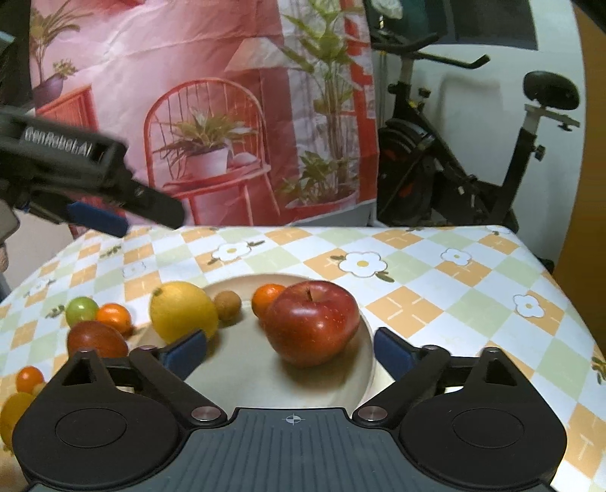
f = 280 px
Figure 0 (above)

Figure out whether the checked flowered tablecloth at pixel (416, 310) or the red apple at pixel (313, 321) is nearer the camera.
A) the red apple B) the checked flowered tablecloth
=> A)
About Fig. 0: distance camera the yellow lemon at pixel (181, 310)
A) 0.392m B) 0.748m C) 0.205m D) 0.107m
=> C)
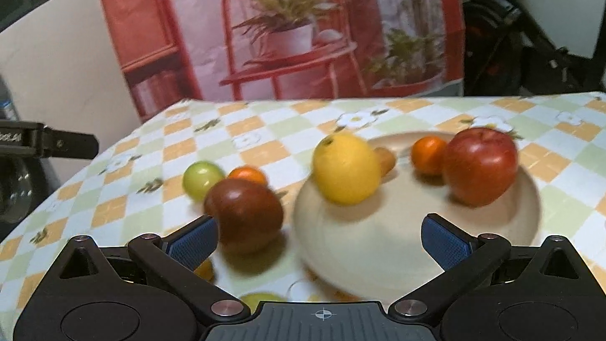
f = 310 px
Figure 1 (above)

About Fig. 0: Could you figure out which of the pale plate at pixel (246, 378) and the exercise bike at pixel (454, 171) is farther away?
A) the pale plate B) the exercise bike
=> B)
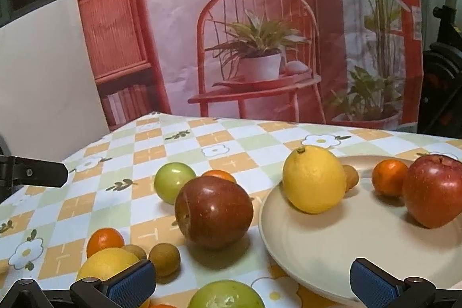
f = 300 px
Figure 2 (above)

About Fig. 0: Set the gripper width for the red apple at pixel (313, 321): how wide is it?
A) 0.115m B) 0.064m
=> B)
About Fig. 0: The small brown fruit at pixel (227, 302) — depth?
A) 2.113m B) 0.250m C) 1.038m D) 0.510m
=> B)
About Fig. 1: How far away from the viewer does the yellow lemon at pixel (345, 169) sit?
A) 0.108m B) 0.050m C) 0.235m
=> C)
